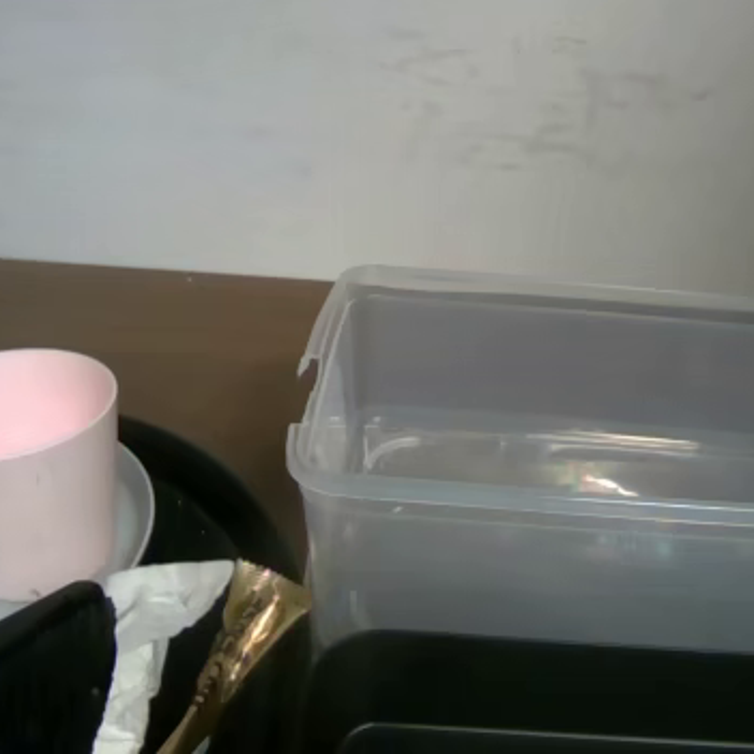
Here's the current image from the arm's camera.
1. After the foil wrapper and the pink cup trade places, the pink cup ends up on which side of where it started in the image, left or right?
right
2. Measuring distance in pixels from the image's bottom edge, which of the foil wrapper or the pink cup is farther?
the pink cup
3. In a coordinate system for this image where y increases upward, would the foil wrapper get a higher y value than the pink cup?
no
4. To push the pink cup toward the foil wrapper, should I put my hand on the left or right side of the pink cup, as seen from the camera?
left
